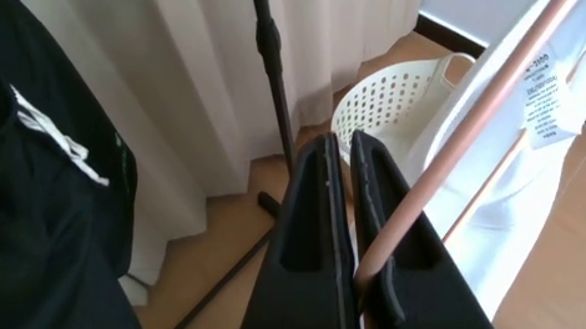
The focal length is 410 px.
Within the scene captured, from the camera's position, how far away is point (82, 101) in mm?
510

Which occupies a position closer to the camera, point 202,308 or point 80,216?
point 80,216

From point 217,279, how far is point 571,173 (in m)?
1.225

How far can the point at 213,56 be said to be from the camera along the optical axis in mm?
901

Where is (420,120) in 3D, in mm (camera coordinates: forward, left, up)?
(1307, -420, 146)

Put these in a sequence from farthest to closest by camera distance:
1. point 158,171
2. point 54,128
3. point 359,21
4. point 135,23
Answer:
point 359,21 → point 158,171 → point 135,23 → point 54,128

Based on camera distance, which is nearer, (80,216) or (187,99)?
(80,216)

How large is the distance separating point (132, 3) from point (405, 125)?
3.071 feet

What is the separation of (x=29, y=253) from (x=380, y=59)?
1.507 metres

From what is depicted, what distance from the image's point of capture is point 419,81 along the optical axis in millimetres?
1221

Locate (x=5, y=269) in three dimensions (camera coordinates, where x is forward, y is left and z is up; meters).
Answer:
(0.324, 0.224, -0.082)

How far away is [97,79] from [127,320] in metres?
0.427

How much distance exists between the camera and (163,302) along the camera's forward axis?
3.954 ft

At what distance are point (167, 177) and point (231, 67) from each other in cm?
31.9

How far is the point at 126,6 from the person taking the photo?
695 millimetres

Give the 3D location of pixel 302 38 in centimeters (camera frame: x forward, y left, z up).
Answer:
(105.3, -2.7, 33.0)

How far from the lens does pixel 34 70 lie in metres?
0.423

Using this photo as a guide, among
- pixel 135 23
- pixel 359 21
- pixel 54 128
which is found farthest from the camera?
pixel 359 21

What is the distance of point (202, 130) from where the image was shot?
3.371 ft

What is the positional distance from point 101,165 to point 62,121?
0.084m

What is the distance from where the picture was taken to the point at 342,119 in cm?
119.6

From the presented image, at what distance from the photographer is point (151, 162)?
950 mm
